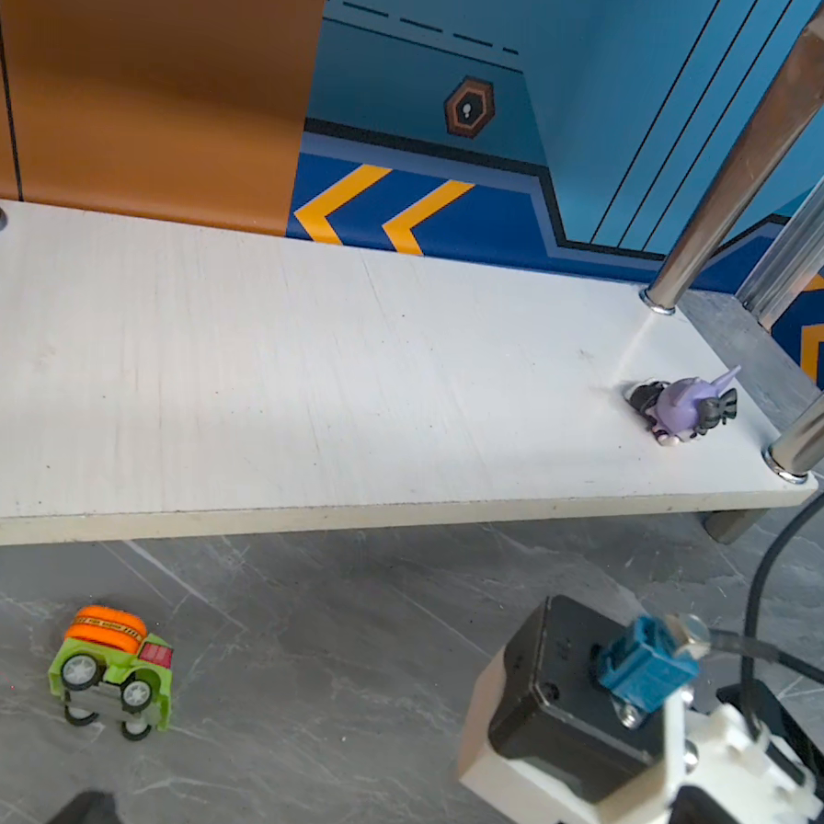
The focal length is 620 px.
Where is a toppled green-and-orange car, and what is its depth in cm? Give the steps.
Position in the image: (112, 672)
Opposite edges: (56, 654), (172, 688)
Size in pixels = sqrt((172 - 56)^2 + (688 - 654)^2) = 121 px
Physical size: about 4.5 cm
Depth = focal length * physical size / size in pixels = 620 * 4.5 / 121 = 23.1 cm
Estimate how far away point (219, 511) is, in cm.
25.0
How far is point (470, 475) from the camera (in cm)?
30.6
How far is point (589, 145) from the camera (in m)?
0.572
